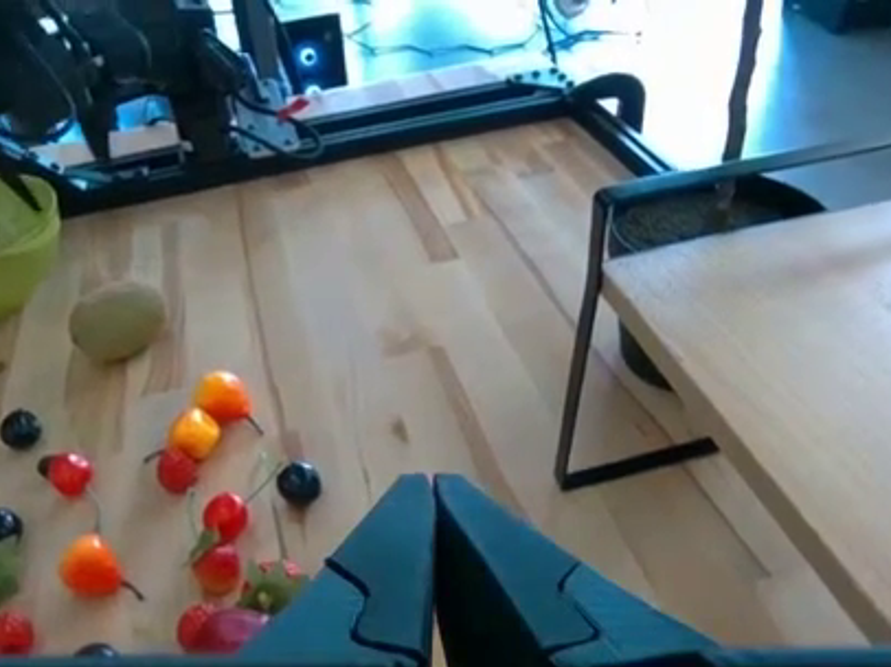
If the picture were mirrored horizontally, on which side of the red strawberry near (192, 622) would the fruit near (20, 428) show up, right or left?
right
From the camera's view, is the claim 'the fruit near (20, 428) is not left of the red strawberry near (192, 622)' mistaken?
yes
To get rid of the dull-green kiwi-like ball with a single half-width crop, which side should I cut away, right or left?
left
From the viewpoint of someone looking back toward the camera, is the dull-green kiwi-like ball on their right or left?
right
